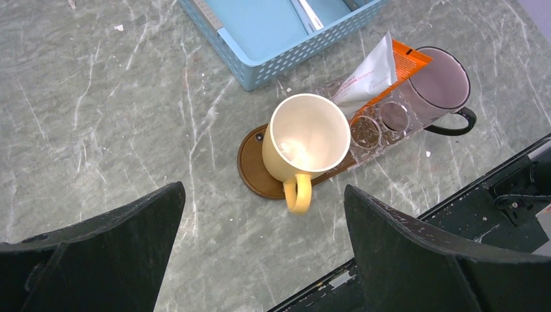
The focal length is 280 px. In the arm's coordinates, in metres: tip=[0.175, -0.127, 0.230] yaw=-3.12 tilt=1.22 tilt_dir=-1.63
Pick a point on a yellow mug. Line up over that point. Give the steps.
Yellow mug: at (307, 136)
Going straight down, the gripper lands at: (231, 226)
Offset right in the image ≈ 0.079 m
Offset up in the image ≈ 0.103 m
Image right, in the arm's axes = (cos(yaw), sin(yaw)) = (cos(-3.12), sin(-3.12)) = (-1.000, -0.022)
Image up, in the arm's axes = (-sin(yaw), cos(yaw)) = (0.022, -1.000)
Move = offset right × image right + offset up × image up = 0.079 × (-1.000, -0.022) + 0.103 × (0.022, -1.000) = (-0.077, -0.105) m
Target = tip + move = (0.175, -0.127) + (-0.077, -0.105) = (0.098, -0.232) m
Length of the move = √((-0.077)² + (-0.105)²) = 0.130 m
Lined up before moving (within 0.02 m)? 0.130 ≥ 0.02, so no
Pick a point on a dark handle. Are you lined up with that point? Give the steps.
Dark handle: at (452, 132)
Going straight down, the gripper lands at: (231, 226)
Offset right in the image ≈ 0.281 m
Offset up in the image ≈ 0.124 m
Image right, in the arm's axes = (cos(yaw), sin(yaw)) = (cos(-3.12), sin(-3.12)) = (-1.000, -0.022)
Image up, in the arm's axes = (-sin(yaw), cos(yaw)) = (0.022, -1.000)
Move = offset right × image right + offset up × image up = 0.281 × (-1.000, -0.022) + 0.124 × (0.022, -1.000) = (-0.278, -0.130) m
Target = tip + move = (0.175, -0.127) + (-0.278, -0.130) = (-0.103, -0.257) m
Length of the move = √((-0.278)² + (-0.130)²) = 0.307 m
Lined up (within 0.02 m)? 0.307 ≥ 0.02, so no
